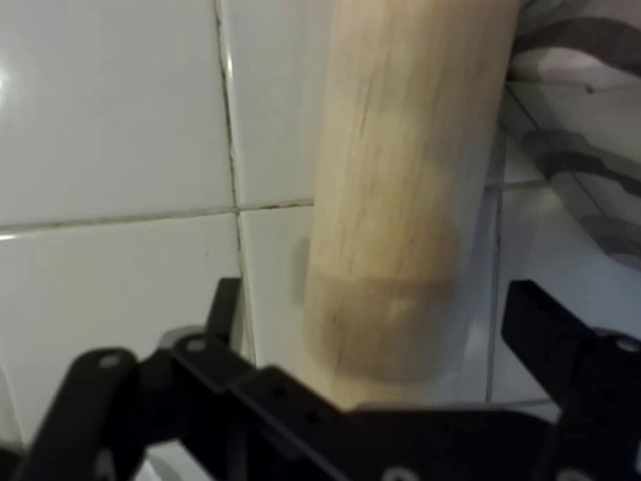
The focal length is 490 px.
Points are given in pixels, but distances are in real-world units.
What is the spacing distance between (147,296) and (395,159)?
12.2cm

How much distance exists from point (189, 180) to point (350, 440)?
143 millimetres

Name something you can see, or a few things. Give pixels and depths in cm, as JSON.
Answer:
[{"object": "rolling pin", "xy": [398, 166], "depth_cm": 15.1}]

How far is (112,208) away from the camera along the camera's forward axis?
19.4 centimetres

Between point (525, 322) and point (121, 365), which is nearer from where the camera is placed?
point (121, 365)

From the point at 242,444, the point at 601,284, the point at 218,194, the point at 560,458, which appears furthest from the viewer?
the point at 601,284

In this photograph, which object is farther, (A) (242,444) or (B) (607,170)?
(B) (607,170)

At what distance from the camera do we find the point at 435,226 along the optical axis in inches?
6.23

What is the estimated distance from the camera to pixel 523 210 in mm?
220

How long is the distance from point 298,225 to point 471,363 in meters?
0.108

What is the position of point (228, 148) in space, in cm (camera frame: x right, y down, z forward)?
(-3.7, -3.7, 19.4)

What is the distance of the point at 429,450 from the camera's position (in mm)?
85

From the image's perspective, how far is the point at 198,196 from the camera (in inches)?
7.79

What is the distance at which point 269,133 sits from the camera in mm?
195

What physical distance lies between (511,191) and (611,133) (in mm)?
81

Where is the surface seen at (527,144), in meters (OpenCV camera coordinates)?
(0.079, -0.037, 0.195)

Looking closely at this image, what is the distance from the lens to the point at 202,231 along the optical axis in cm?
20.2

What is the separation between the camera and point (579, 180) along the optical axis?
0.179 metres
